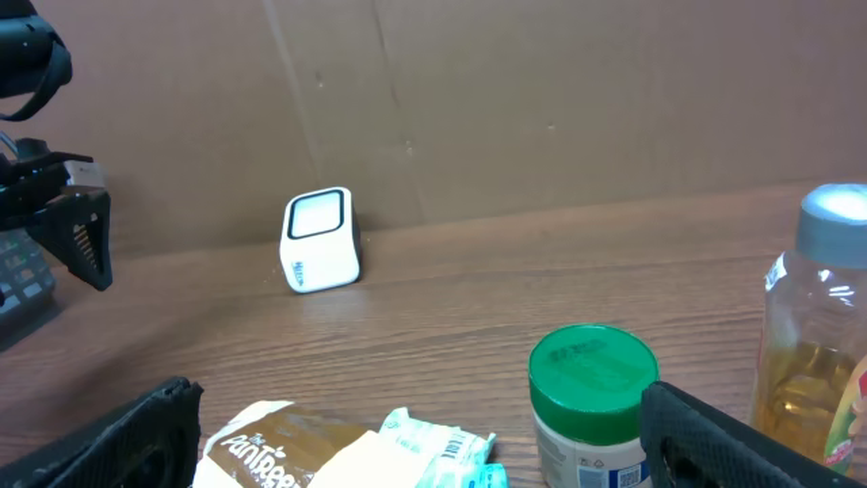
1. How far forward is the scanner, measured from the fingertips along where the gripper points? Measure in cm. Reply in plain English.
The fingertips would draw even with the scanner after a forward move of 40.0 centimetres.
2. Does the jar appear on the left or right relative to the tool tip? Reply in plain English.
For alignment with the jar, the direction of travel is right.
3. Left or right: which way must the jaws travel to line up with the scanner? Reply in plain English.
Relative to my fingers, the scanner is on my left.
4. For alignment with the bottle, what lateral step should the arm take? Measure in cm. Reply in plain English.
The arm's lateral step to align the jaws with the bottle is 16.6 centimetres right.
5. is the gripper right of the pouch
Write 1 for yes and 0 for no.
1
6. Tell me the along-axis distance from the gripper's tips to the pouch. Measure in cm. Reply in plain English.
Counting only the direction the gripper points, the pouch is ahead of the jaw tips by 9.7 centimetres.
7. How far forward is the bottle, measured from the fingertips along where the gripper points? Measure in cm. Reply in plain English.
Looking down the gripper's axis, the fingertips are behind the bottle by 8.1 centimetres.
